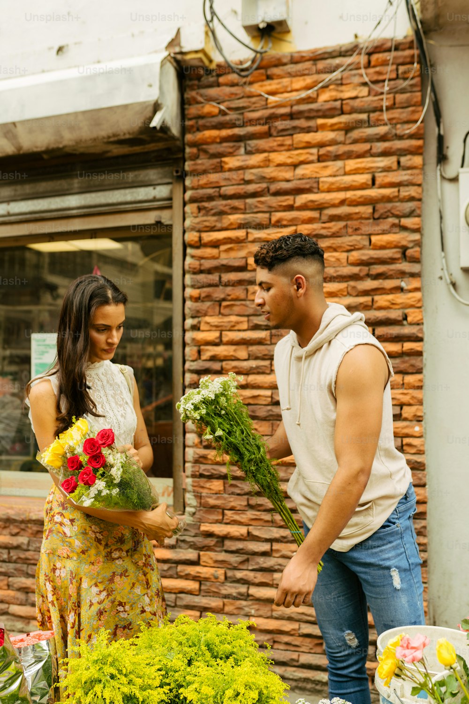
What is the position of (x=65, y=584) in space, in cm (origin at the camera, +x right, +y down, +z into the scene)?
(-74, 102, 246)

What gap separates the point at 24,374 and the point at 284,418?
3.12 meters

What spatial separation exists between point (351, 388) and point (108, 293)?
1230 millimetres

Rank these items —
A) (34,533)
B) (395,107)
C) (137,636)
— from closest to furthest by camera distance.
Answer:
1. (137,636)
2. (395,107)
3. (34,533)

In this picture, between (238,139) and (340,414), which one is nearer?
(340,414)

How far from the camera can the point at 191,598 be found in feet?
13.1

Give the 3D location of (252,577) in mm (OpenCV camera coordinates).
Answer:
(122, 1561, 3885)

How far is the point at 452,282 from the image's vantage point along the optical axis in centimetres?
373

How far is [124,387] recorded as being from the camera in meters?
2.89

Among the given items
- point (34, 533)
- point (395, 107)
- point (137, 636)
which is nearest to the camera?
point (137, 636)

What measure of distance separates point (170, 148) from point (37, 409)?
2.55 meters

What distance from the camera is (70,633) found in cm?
242

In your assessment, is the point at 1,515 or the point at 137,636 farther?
the point at 1,515

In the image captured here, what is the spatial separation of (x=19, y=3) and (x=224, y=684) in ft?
17.2

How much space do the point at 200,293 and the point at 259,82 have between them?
155 cm

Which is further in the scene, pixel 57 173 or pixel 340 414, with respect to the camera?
pixel 57 173

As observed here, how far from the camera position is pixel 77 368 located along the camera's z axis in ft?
8.34

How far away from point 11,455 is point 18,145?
2603mm

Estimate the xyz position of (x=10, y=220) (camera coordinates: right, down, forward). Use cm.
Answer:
(-191, -112, 476)

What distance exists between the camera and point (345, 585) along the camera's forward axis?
2523 millimetres

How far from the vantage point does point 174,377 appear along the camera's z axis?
4.28 meters

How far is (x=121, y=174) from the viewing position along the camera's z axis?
442cm

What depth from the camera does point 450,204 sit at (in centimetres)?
376
